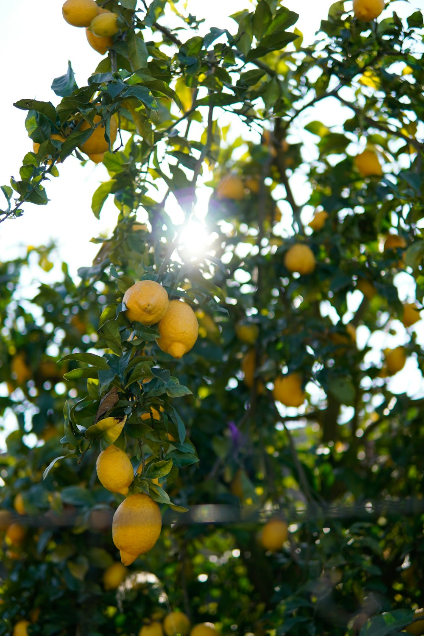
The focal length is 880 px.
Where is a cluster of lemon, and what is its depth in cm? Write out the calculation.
Position in the image: (114, 460)
Edges: (123, 563), (163, 288)
Apparent size = √((163 - 123)² + (563 - 288)²) = 278 px
True size ≈ 34.8 cm
Distance from the camera = focal length · true size / apparent size = 880 · 34.8 / 278 = 110.2 cm
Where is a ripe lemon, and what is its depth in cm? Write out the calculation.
Position in the image: (136, 526)
Edges: (126, 564), (144, 495)
Apparent size = √((144 - 126)² + (564 - 495)²) = 71 px
True size ≈ 9.0 cm
Distance from the camera = focal length · true size / apparent size = 880 · 9.0 / 71 = 111.5 cm
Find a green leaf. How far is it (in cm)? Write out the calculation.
Position in the image: (87, 359)
Edges: (61, 357), (108, 364)
Apparent size = √((108 - 61)² + (364 - 357)²) = 48 px
True size ≈ 5.9 cm
Distance from the camera = focal length · true size / apparent size = 880 · 5.9 / 48 = 108.2 cm
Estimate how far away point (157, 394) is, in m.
1.089
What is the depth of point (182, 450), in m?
1.117
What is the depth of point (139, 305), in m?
1.098
